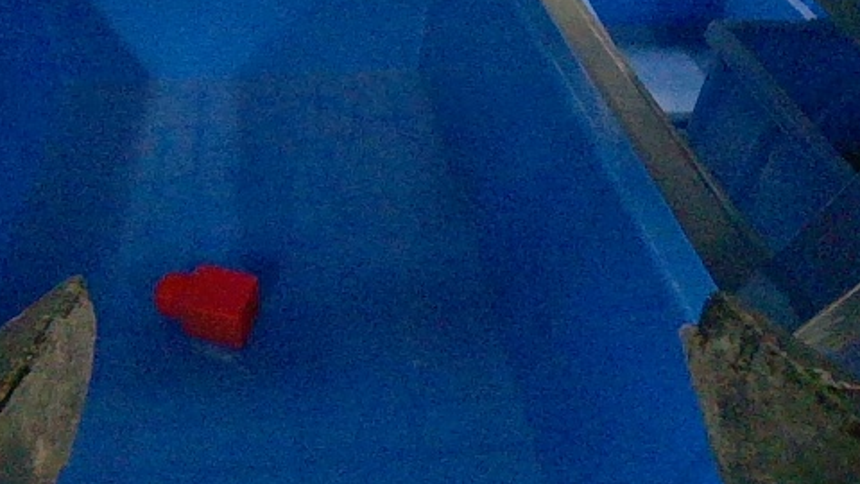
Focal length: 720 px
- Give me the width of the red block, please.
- 4.2 cm
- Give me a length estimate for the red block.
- 6.1 cm
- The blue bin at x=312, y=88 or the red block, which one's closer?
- the red block
